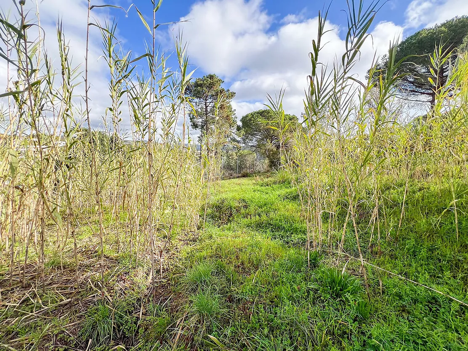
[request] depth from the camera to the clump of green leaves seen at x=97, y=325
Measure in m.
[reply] Approximately 1.49 metres.
